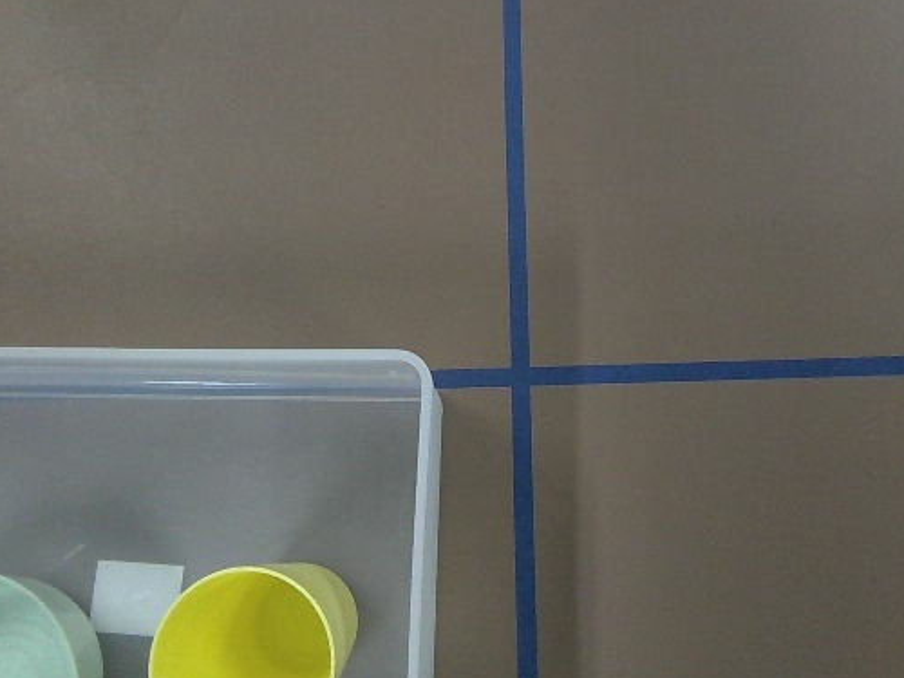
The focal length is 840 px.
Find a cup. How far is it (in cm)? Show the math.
Position in the image: (244, 640)
Opposite edges: (160, 625), (358, 625)
Span in pixels = 358 - 160 = 198 px
Physical span ≈ 8.9 cm
Distance from the camera = focal length · physical span / span in pixels = 840 · 8.9 / 198 = 37.8 cm
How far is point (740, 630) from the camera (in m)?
0.420
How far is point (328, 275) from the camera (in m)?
0.460
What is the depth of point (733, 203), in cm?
46.6
